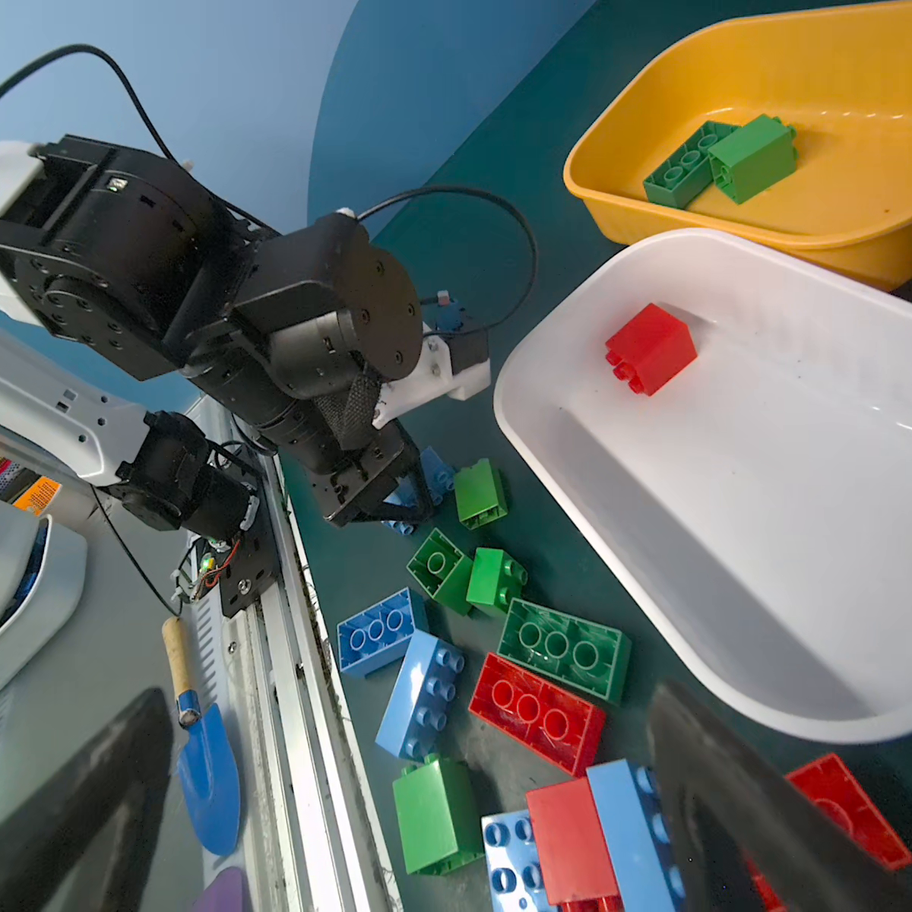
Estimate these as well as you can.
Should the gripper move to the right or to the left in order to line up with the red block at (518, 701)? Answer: right
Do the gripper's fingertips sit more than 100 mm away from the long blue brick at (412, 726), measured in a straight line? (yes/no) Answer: yes
